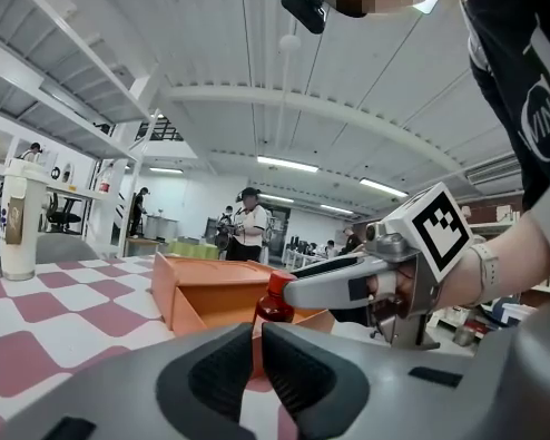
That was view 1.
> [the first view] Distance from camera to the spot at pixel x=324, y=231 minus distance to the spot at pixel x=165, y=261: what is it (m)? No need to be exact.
approximately 4.9 m
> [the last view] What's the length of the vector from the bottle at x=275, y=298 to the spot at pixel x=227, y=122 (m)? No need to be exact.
approximately 3.4 m
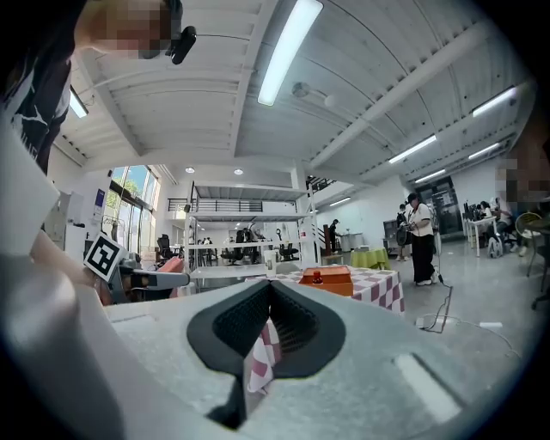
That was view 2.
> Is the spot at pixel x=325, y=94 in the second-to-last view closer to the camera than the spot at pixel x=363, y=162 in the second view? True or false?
true
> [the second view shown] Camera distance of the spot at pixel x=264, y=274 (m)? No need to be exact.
approximately 1.6 m
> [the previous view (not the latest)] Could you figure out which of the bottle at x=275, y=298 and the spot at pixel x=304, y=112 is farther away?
the spot at pixel x=304, y=112
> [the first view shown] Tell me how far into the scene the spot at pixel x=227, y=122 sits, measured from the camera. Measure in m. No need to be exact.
approximately 2.8 m
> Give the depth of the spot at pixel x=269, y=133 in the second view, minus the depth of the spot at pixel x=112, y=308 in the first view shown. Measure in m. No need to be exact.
2.0 m
